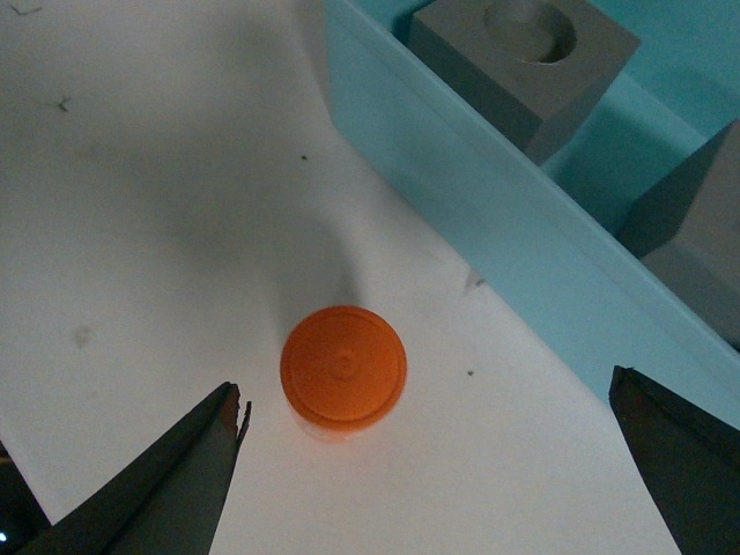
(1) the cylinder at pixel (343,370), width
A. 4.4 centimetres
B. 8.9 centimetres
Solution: A. 4.4 centimetres
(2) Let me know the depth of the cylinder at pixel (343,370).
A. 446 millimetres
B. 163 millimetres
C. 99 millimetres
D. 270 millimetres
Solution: B. 163 millimetres
